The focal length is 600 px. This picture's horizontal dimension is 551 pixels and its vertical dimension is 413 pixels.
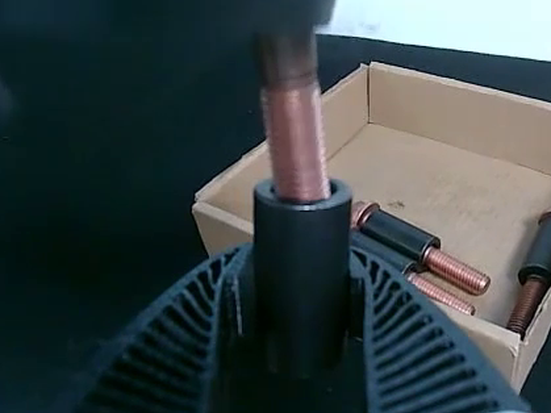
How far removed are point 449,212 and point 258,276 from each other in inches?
7.61

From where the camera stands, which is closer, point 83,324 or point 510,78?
point 83,324

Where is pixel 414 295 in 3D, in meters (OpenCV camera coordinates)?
(0.026, 0.017, 0.112)

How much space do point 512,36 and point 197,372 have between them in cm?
37.7

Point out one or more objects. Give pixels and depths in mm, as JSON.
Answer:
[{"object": "black sleeve", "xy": [301, 247], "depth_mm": 114}]

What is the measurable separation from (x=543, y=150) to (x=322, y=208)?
222 mm

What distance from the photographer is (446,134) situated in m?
0.324

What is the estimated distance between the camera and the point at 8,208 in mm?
362

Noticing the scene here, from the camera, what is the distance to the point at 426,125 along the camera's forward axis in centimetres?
32.9

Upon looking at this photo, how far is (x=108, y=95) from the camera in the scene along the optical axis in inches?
17.66

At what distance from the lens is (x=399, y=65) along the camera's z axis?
0.412 m

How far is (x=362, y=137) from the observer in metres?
0.348

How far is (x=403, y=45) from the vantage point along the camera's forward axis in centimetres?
43.9

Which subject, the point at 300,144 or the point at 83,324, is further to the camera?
the point at 83,324

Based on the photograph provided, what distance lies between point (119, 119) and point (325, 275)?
0.332m

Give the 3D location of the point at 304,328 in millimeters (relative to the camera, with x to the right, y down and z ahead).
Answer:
(6, 24, 121)

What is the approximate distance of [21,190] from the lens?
1.224 ft

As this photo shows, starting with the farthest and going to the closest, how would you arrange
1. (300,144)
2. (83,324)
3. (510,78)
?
(510,78)
(83,324)
(300,144)
